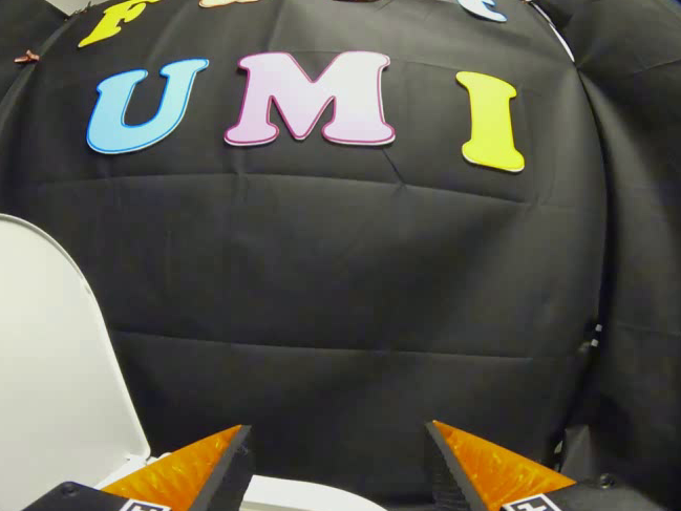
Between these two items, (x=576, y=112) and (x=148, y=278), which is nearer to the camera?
(x=148, y=278)

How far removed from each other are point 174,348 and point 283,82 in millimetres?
742

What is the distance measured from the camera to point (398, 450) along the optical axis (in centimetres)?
66.9

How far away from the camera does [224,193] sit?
0.695 metres

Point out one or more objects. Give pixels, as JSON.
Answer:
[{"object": "white toilet lid", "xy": [12, 365]}]

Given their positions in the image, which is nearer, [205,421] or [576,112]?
[205,421]

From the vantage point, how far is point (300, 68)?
2.364 ft

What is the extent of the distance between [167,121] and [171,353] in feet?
2.041

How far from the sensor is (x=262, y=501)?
33.4 centimetres

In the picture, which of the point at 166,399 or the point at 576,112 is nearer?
the point at 166,399

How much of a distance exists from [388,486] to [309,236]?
0.719 meters

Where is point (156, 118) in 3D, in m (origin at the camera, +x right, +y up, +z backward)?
(-0.442, 0.401, -0.695)

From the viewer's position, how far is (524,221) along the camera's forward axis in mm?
719

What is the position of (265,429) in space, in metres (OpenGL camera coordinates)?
(-0.168, -0.439, -0.659)

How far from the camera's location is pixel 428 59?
2.425 ft

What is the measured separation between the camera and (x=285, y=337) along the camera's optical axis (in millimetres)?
678

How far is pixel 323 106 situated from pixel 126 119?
1.646 feet

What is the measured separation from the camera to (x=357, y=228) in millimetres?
702
